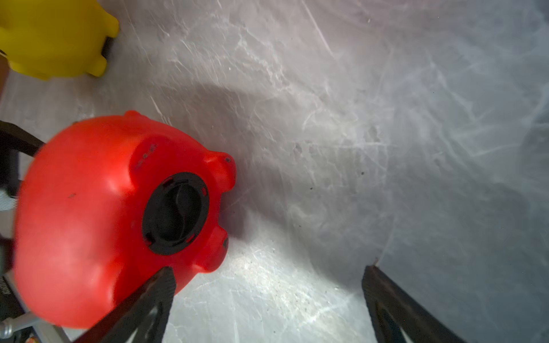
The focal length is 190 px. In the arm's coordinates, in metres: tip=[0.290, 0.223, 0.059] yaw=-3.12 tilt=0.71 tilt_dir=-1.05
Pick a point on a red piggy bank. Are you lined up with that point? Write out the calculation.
Red piggy bank: at (124, 185)
Going straight down, the gripper lands at: (294, 253)
Gap right in the picture: about -0.050 m
Gap up in the picture: about 0.040 m
Picture right, in the arm's axes = (cos(yaw), sin(yaw)) = (cos(-3.12), sin(-3.12)) = (-1.000, -0.022)
Picture up, in the arm's axes = (-sin(yaw), cos(yaw)) = (0.022, -1.000)
Move = gap right * picture right + gap up * picture up = -0.050 * (-1.000, -0.022) + 0.040 * (0.022, -1.000) = (0.051, -0.039) m
Target = tip + move = (0.290, 0.223) + (0.051, -0.039) = (0.341, 0.184) m
Distance to move = sqrt(0.051^2 + (-0.039)^2) = 0.064 m
Lined up (within 0.02 m)? 0.064 >= 0.02, so no
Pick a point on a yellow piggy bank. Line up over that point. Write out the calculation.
Yellow piggy bank: at (54, 33)
Going straight down, the gripper lands at: (294, 253)
Gap right in the picture: about -0.237 m
Gap up in the picture: about 0.190 m
Picture right, in the arm's axes = (cos(yaw), sin(yaw)) = (cos(-3.12), sin(-3.12)) = (-1.000, -0.022)
Picture up, in the arm's axes = (-sin(yaw), cos(yaw)) = (0.022, -1.000)
Move = gap right * picture right + gap up * picture up = -0.237 * (-1.000, -0.022) + 0.190 * (0.022, -1.000) = (0.241, -0.185) m
Target = tip + move = (0.290, 0.223) + (0.241, -0.185) = (0.531, 0.038) m
Distance to move = sqrt(0.241^2 + (-0.185)^2) = 0.304 m
Lined up before the move (within 0.02 m)? 0.304 >= 0.02, so no
